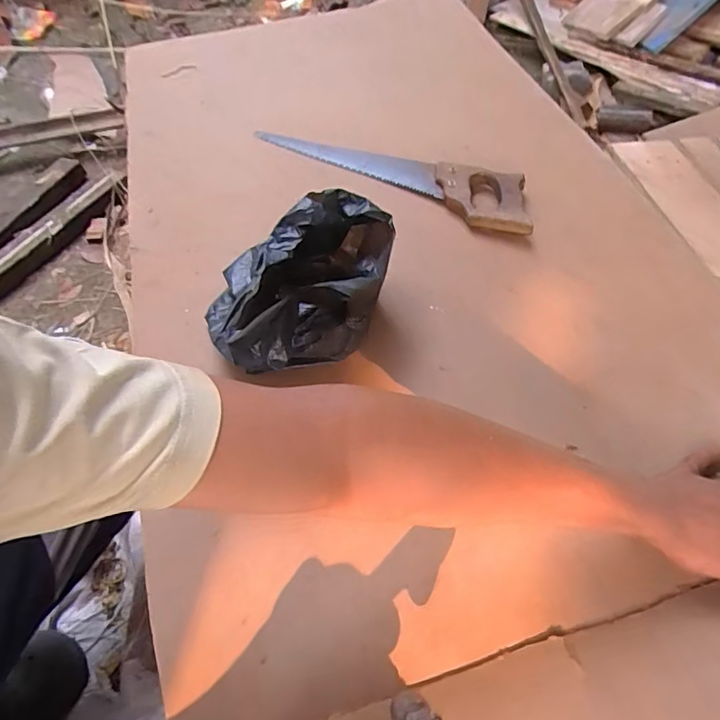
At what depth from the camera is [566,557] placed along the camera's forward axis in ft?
1.367

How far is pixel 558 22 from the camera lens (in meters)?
1.520

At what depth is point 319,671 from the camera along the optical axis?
1.253 ft

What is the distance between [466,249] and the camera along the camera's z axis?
0.624m

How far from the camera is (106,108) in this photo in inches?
48.27

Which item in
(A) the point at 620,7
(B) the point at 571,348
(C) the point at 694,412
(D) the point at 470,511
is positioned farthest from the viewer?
(A) the point at 620,7

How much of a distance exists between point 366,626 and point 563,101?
4.614 feet

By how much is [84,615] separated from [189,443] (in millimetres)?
616

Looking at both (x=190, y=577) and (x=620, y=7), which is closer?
(x=190, y=577)

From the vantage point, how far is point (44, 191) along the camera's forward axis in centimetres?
117.5

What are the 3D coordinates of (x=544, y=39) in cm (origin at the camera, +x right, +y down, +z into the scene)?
(50.9, -88.5, 142.0)

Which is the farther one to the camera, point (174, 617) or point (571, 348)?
point (571, 348)

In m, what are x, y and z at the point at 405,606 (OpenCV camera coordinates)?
(0.036, 0.192, 0.402)

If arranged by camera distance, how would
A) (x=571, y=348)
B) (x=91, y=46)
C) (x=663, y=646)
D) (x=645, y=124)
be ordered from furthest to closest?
(x=91, y=46) → (x=645, y=124) → (x=571, y=348) → (x=663, y=646)

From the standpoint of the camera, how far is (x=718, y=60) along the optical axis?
4.242ft

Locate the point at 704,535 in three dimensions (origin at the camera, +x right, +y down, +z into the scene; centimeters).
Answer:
(24.4, 12.4, 36.4)

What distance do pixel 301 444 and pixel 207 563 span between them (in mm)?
201

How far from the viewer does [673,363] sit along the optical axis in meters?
0.505

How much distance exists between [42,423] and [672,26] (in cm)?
167.9

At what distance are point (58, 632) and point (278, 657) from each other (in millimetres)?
460

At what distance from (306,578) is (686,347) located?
1.390 ft

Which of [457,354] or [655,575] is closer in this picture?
[655,575]

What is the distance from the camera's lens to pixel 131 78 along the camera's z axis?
0.907 meters
